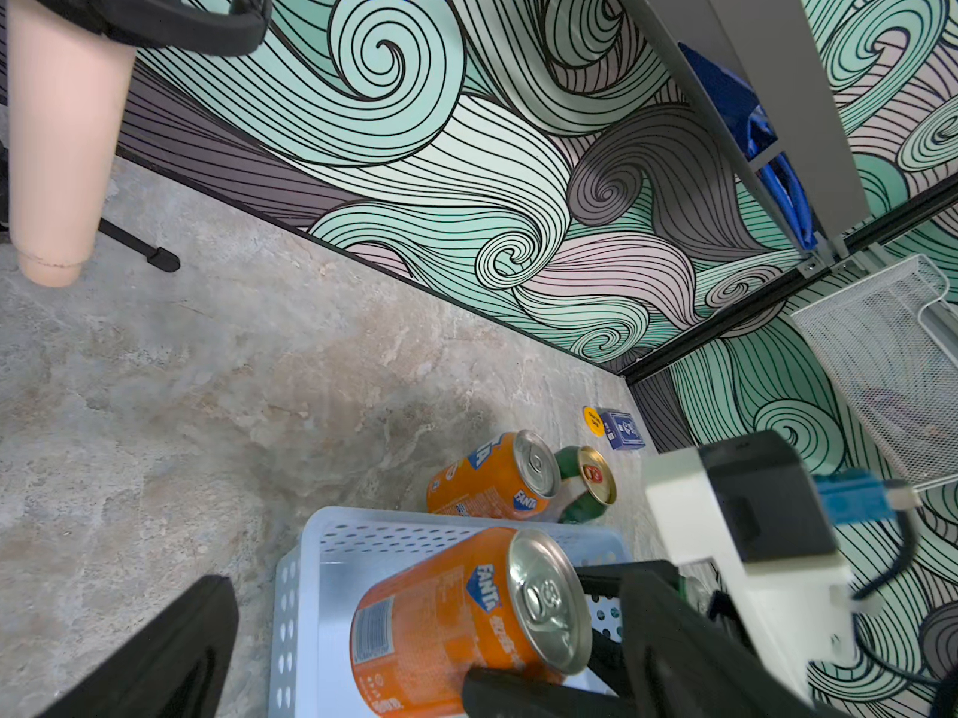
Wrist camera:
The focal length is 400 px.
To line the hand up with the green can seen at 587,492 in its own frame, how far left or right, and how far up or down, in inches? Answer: right: 5.7, then down: 6.7
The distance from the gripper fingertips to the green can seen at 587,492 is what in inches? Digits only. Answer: 12.1
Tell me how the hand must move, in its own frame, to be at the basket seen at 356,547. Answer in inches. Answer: left: 1.9, then down: 5.8, then forward: 5.4
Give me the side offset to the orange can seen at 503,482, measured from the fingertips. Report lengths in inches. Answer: right: 2.4
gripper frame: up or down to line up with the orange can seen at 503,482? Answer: down
